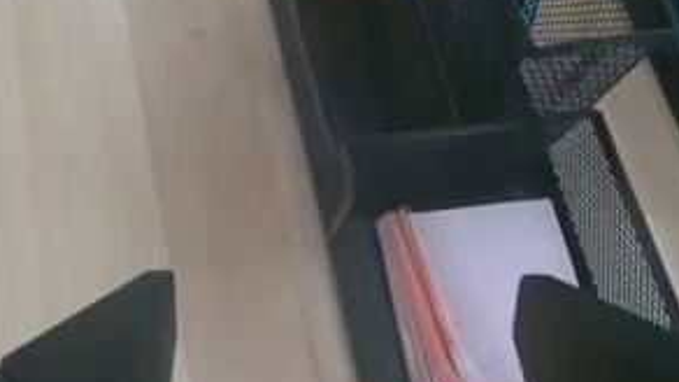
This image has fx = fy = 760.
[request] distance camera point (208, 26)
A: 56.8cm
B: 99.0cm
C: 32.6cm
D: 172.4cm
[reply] C
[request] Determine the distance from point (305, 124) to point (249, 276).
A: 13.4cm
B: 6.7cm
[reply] B
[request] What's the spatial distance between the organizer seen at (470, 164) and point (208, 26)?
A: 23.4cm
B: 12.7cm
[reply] B
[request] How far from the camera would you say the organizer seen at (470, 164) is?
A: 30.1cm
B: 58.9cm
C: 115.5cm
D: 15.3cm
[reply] A
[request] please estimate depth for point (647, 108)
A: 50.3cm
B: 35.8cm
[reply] B
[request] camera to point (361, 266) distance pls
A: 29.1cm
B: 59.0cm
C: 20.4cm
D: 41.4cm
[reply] A
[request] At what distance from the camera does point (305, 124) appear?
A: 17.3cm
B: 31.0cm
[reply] B
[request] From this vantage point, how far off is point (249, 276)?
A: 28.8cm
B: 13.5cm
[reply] A
